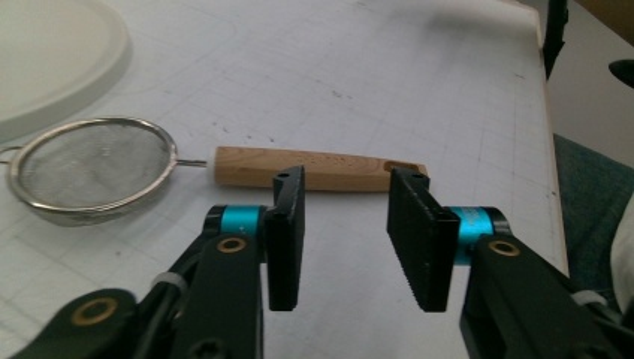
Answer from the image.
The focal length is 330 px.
Measure how far pixel (x=18, y=196) and the wooden handle near (x=317, y=171) are from each other.
a) 0.134 metres
b) 0.196 metres
a) 0.134 metres
How far from the camera would you say pixel (x=147, y=249) is?
a) 0.145 metres
b) 0.292 metres
a) 0.145 metres
depth of the wooden handle near (x=317, y=171)
a) 0.171 metres
b) 0.342 metres
a) 0.171 metres
Which is nearer to us in this shot, pixel (x=317, y=94) or pixel (x=183, y=222)?
a) pixel (x=317, y=94)
b) pixel (x=183, y=222)
b) pixel (x=183, y=222)
closest to cam between pixel (x=242, y=187) and pixel (x=402, y=183)?
a) pixel (x=402, y=183)
b) pixel (x=242, y=187)
a) pixel (x=402, y=183)
